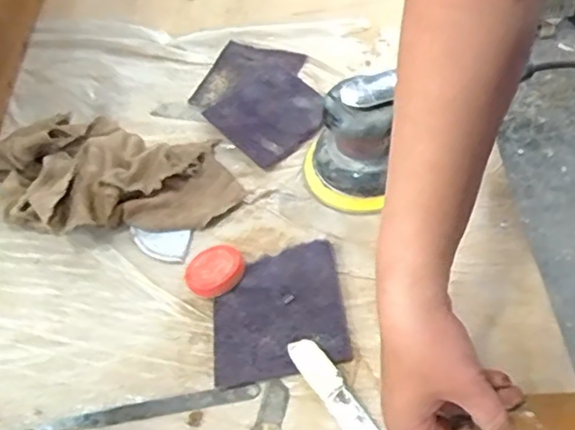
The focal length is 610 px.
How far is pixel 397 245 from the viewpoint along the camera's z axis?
0.36 m

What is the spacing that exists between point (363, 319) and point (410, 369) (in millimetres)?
125

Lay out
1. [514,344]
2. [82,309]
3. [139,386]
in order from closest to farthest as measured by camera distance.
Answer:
[514,344], [139,386], [82,309]

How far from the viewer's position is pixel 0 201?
1.932ft

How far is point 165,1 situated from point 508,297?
587 millimetres

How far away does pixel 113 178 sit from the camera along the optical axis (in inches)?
22.43

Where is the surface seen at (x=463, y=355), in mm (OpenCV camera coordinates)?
(105, 83, 355)

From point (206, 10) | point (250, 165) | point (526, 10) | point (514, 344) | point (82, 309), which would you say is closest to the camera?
point (526, 10)

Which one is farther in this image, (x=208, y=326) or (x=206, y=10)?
(x=206, y=10)

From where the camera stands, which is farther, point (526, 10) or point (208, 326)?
point (208, 326)

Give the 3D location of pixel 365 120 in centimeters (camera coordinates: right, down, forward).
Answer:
(6.5, -7.8, 49.2)

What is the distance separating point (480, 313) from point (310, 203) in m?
0.18

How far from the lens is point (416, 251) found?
0.35 metres

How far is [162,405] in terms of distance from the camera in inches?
18.84

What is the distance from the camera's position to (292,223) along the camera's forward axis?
54.6 cm

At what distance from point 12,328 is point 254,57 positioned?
0.35 m

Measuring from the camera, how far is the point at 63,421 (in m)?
0.49

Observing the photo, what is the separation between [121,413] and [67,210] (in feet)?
0.58

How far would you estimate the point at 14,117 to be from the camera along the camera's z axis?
0.71 metres

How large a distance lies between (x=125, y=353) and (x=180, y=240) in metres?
0.10

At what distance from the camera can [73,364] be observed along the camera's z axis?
1.693ft

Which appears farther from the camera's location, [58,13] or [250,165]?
[58,13]

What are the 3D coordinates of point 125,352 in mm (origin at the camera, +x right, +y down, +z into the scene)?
(-120, 104, 510)
